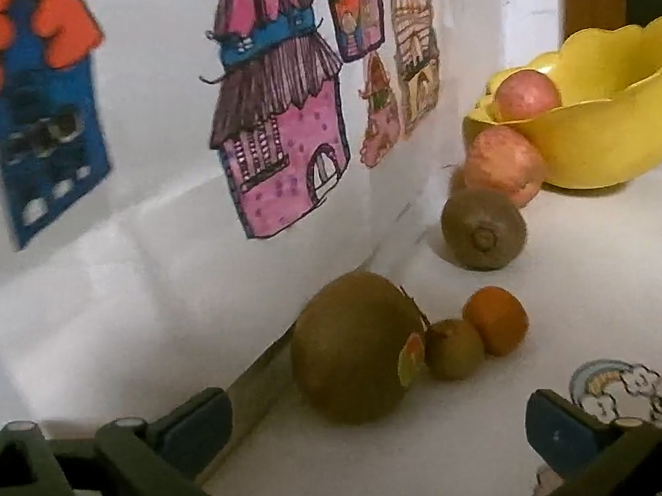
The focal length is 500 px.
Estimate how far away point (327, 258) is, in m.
0.226
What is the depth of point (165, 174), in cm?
14.3
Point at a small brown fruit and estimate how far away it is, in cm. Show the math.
Location: (454, 345)
Edge pixels: (455, 319), (455, 380)
Size in the image = 380 − 319 = 61 px
True size ≈ 2.8 cm
Distance from the camera = focal length × true size ÷ size in the image = 500 × 2.8 ÷ 61 = 23.0 cm
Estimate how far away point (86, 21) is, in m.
0.104
